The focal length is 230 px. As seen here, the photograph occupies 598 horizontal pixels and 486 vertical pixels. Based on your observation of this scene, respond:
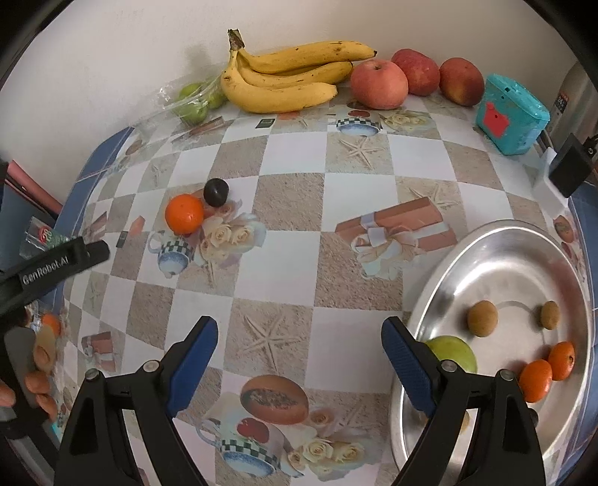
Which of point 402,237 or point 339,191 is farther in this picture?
point 339,191

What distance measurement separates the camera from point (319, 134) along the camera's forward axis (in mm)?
228

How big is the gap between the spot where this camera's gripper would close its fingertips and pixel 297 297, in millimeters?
45

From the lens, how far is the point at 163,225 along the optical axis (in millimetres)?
231

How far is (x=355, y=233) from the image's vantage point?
0.182 m

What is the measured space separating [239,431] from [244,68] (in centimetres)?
43.6

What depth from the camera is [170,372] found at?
0.066 meters

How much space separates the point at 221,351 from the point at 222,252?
0.088 m

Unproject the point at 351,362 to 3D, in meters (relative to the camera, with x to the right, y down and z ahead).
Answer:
(0.038, 0.075, 0.149)

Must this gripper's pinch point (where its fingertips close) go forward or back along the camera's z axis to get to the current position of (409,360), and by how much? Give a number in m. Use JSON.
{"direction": "back", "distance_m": 0.051}

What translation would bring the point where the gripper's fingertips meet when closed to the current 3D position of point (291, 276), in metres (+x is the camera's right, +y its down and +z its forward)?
(-0.006, -0.021, 0.051)

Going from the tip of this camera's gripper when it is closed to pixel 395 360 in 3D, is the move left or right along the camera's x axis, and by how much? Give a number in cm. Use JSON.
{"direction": "right", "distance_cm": 4.4}

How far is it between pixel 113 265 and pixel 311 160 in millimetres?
281

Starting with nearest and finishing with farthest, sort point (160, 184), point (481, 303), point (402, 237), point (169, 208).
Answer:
point (481, 303) → point (402, 237) → point (169, 208) → point (160, 184)

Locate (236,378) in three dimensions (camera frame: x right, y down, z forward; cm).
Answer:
(-4.9, 9.6, 15.8)

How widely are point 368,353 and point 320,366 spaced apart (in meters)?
0.036

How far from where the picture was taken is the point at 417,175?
188 mm

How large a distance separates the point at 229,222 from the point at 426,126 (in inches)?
9.85

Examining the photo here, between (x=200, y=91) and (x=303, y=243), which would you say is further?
(x=200, y=91)

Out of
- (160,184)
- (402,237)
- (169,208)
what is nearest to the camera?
(402,237)

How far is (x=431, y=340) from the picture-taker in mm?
121

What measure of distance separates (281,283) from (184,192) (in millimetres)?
167

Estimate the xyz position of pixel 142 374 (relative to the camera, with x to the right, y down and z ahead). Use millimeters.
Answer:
(-56, 43, 61)

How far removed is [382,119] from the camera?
223mm

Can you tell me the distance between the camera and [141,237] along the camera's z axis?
23.4 cm

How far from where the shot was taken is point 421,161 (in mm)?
193

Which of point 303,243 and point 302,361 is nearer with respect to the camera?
point 302,361
